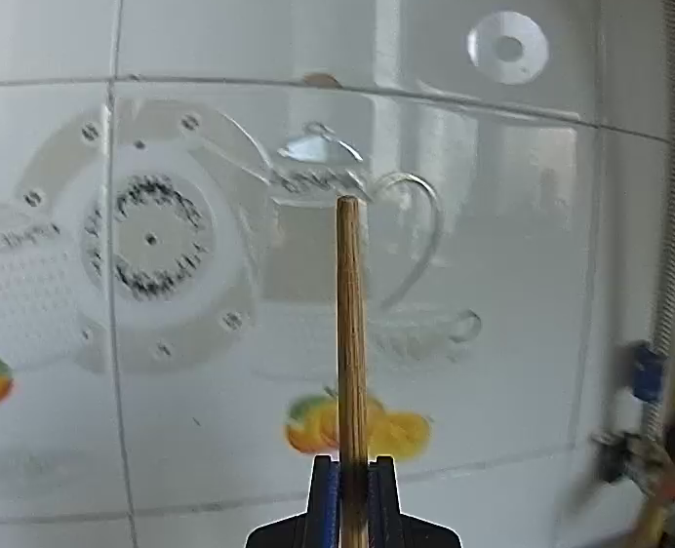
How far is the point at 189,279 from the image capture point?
1.065ft

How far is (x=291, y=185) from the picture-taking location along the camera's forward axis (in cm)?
33.7

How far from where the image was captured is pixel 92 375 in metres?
0.312

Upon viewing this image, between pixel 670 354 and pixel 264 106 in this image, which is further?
pixel 670 354

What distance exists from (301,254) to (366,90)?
0.105 meters

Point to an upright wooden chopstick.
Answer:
[349,335]

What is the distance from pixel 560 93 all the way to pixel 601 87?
42 mm

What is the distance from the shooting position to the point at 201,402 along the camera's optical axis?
0.335m

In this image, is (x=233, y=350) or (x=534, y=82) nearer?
(x=233, y=350)

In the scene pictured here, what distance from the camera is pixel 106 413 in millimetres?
317

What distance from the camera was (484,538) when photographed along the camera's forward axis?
0.424m

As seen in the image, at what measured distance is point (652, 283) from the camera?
0.447 m

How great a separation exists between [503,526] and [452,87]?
327 mm

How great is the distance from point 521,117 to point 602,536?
37.6 centimetres

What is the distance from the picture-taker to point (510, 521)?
1.411 feet

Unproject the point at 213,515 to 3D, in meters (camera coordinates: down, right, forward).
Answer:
(0.149, -0.078, 0.347)

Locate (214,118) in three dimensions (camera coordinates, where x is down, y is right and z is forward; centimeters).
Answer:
(-8.6, -6.7, 31.7)

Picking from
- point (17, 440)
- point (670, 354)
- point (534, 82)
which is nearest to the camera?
point (17, 440)
